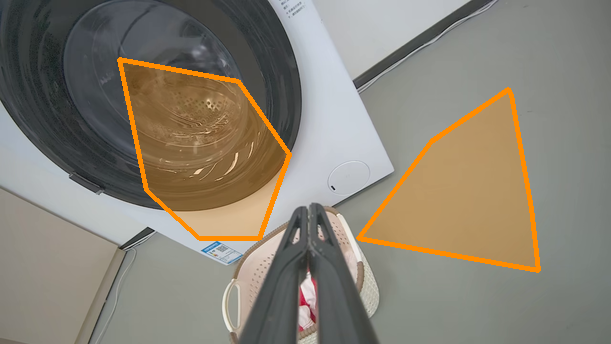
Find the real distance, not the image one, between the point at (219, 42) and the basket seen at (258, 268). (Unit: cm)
47.3 centimetres.

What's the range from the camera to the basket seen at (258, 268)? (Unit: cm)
55.4 centimetres.

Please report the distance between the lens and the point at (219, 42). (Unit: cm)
36.3 centimetres.

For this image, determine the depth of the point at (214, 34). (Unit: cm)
34.8 centimetres.

